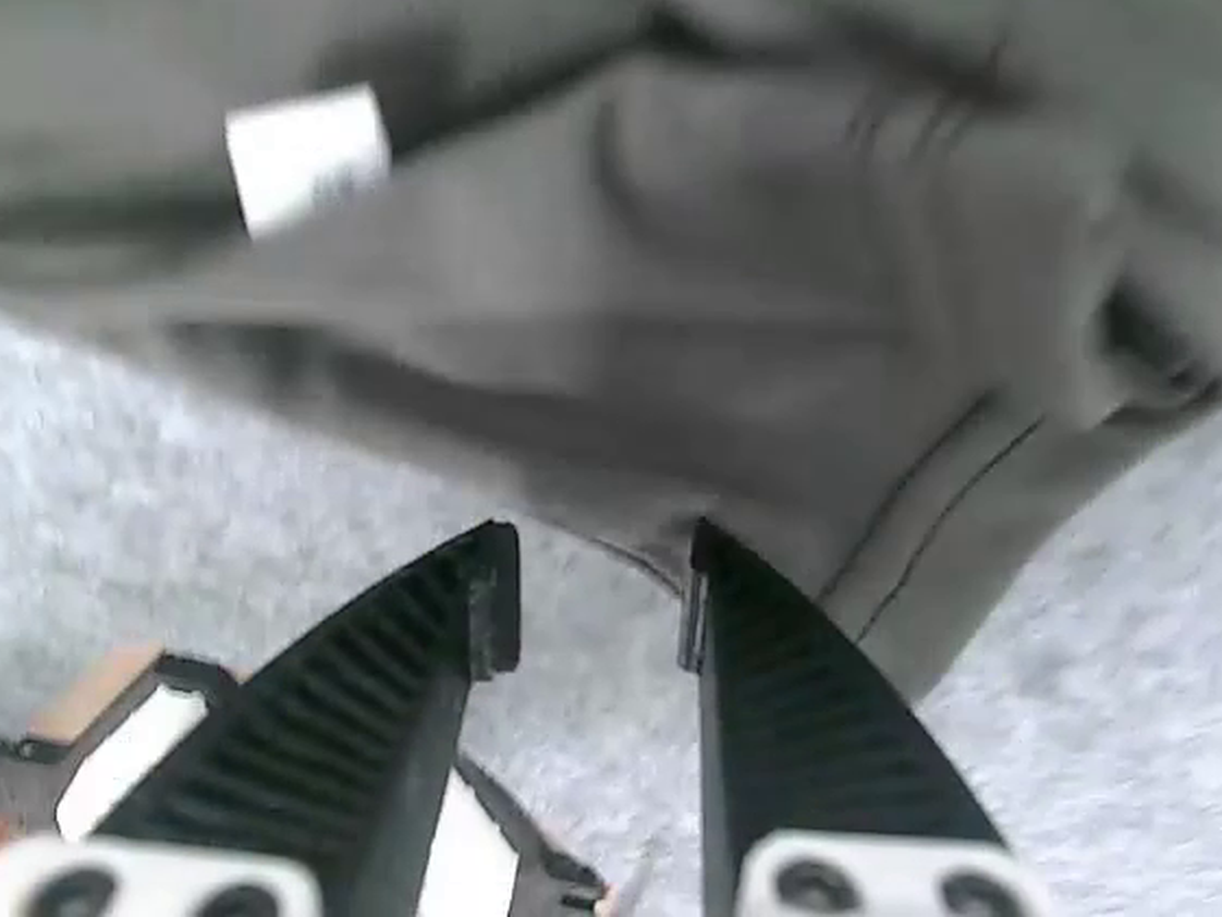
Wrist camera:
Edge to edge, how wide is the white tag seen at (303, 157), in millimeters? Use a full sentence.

The real-world width of the white tag seen at (303, 157) is close to 14mm.

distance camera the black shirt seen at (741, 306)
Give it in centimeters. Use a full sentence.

From the viewpoint of this photo, the black shirt seen at (741, 306) is 14.0cm away.

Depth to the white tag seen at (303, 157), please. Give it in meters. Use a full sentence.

The distance from the camera to the white tag seen at (303, 157) is 0.135m.

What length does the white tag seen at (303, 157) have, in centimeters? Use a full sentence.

The overall length of the white tag seen at (303, 157) works out to 2.3cm.

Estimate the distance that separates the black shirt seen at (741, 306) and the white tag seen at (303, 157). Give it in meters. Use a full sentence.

The distance from the black shirt seen at (741, 306) to the white tag seen at (303, 157) is 0.064m.

